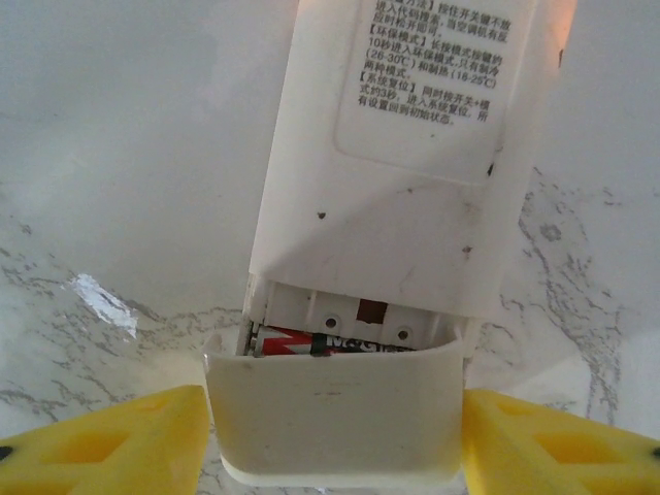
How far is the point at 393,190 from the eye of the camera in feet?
0.254

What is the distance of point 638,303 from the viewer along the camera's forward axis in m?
0.105

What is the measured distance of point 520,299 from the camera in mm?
102

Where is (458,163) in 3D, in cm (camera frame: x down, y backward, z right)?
(-1.7, -7.8, 2.5)

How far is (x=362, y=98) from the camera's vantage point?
0.075 m

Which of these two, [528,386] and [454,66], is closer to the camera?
[454,66]

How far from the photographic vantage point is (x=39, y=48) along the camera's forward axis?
85 mm

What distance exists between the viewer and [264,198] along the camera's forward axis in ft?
0.253

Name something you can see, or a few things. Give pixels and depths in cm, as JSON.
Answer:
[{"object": "white battery cover", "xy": [335, 413], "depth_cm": 8.0}, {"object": "white remote control", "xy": [402, 155], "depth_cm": 7.7}, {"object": "batteries", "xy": [309, 342], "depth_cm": 8.3}]

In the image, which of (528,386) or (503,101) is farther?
(528,386)

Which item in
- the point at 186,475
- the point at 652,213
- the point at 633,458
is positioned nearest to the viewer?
the point at 633,458

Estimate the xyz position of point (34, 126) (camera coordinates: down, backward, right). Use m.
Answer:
(-0.027, -0.087, -0.064)

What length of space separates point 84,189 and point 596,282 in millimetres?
126

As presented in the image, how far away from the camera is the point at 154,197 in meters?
0.091

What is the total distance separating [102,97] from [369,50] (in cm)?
5.8

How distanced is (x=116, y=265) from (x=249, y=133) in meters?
0.043

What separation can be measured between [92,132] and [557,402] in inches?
5.19

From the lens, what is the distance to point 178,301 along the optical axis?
94 mm
